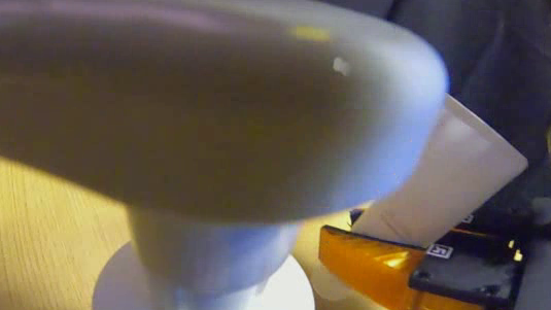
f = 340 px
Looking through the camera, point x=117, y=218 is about 26 cm away.
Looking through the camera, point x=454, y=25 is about 67 cm away.
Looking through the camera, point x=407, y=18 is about 69 cm away.
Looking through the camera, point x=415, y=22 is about 69 cm away.
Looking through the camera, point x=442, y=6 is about 65 cm away.
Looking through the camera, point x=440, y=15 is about 67 cm away.
